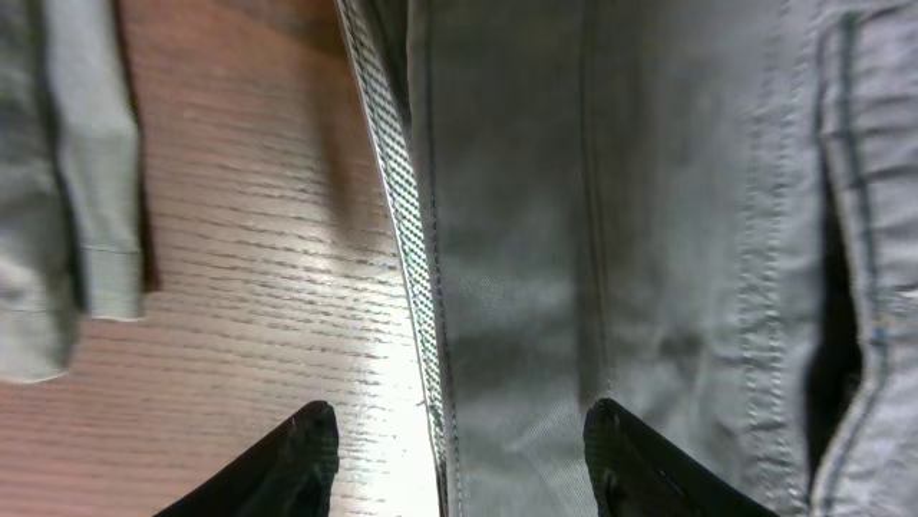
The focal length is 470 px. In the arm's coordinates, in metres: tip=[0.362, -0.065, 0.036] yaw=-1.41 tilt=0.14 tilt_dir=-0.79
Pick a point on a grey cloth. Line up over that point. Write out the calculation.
Grey cloth: pixel (68, 129)
Going straight down, the gripper lands at: (444, 323)
Offset right in the picture ≈ -0.085 m
Offset up in the picture ≈ 0.054 m
Picture right, in the arm's axes = (cos(yaw), sin(yaw)) = (cos(-1.41), sin(-1.41)) = (0.160, -0.987)
Picture up, in the arm's axes = (-sin(yaw), cos(yaw)) = (0.987, 0.160)
Move = offset right · picture right + offset up · picture up = -0.085 · (0.160, -0.987) + 0.054 · (0.987, 0.160) = (0.040, 0.093) m
Target = tip + move = (0.362, -0.065) + (0.040, 0.093) = (0.402, 0.028) m
Length of the move = √(0.040² + 0.093²) = 0.101 m
Lined up already (within 0.02 m)? 0.101 ≥ 0.02, so no
